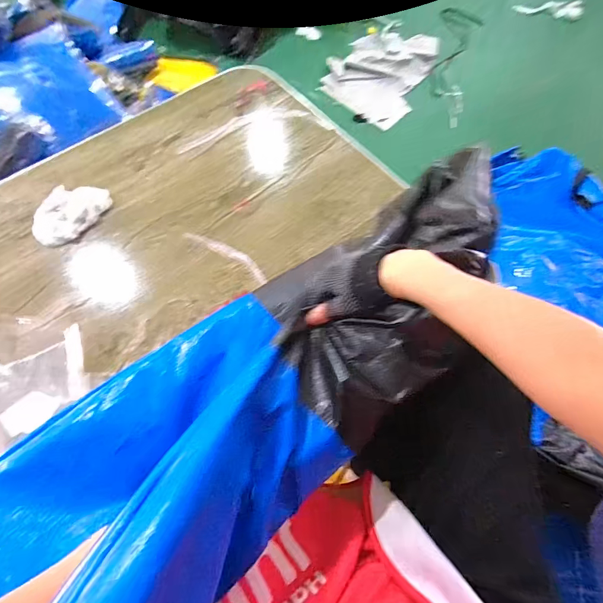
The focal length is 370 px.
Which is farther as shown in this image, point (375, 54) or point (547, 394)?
point (375, 54)

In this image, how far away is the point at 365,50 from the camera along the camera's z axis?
141.2 cm

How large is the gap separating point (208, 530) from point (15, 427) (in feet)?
0.90

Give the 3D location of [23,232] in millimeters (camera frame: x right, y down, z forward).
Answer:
(-383, -95, 513)

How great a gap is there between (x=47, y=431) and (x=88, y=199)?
318 millimetres

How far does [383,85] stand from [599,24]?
1066mm

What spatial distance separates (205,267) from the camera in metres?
0.51

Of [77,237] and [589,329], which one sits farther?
[77,237]

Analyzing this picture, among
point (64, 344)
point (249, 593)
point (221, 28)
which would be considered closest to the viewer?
point (249, 593)

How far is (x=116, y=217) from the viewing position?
52.9 centimetres

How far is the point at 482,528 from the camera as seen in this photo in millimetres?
410

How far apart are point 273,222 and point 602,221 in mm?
990

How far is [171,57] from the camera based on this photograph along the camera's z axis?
1208 mm

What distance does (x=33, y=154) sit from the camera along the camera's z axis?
684 mm

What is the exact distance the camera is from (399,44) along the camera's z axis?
1.41 m

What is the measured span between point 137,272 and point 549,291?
913 millimetres

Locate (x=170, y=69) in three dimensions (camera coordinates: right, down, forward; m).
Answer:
(-0.411, -0.727, 1.163)

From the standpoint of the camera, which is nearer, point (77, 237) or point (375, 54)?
point (77, 237)

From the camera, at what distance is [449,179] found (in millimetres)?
429

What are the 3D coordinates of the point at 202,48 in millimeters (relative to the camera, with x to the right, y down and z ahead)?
(-347, -881, 1298)

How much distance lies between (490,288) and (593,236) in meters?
0.96

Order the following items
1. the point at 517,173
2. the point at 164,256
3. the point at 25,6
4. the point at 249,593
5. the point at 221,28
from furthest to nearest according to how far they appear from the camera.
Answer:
the point at 221,28 > the point at 517,173 > the point at 25,6 > the point at 164,256 > the point at 249,593

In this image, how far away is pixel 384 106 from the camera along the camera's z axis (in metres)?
1.31
